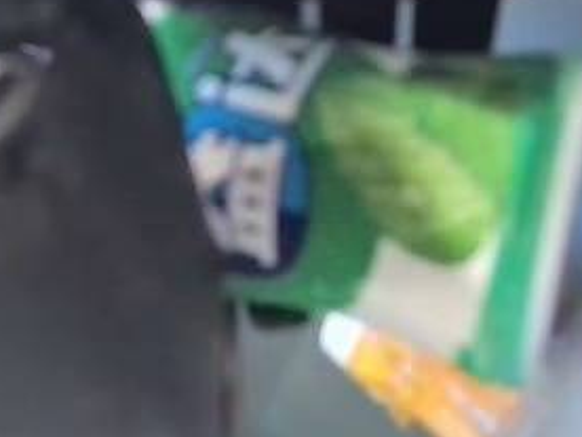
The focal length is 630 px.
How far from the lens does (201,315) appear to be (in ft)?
0.249

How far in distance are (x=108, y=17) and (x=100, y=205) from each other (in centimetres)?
1.8

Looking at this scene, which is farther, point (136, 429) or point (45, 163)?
point (136, 429)

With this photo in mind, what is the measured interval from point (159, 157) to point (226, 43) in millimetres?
30

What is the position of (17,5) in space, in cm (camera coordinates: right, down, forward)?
(-2.2, -1.8, 5.2)

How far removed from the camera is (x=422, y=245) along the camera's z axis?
0.084 metres

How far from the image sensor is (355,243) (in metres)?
0.086

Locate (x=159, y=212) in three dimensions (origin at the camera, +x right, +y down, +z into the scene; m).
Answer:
(-0.013, -0.001, 0.067)

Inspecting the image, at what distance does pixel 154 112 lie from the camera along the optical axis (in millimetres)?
66

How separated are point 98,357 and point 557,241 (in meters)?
0.057

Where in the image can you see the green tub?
[386, 191]

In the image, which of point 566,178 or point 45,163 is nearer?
point 45,163

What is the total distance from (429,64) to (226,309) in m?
0.042

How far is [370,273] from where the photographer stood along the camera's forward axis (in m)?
0.086

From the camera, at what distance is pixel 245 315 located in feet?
0.341

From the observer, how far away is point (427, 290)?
86 millimetres

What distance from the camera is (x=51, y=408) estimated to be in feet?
0.234
